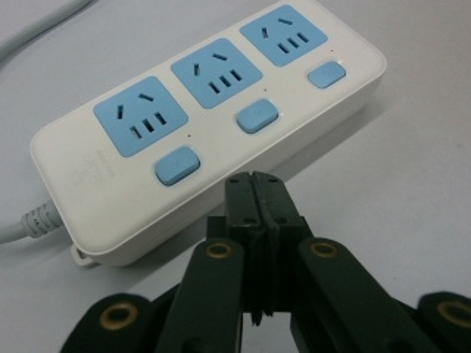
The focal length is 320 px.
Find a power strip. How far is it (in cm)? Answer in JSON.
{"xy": [221, 112], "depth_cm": 14.5}
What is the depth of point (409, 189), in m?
0.159
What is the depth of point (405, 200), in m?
0.157
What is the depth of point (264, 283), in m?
0.081
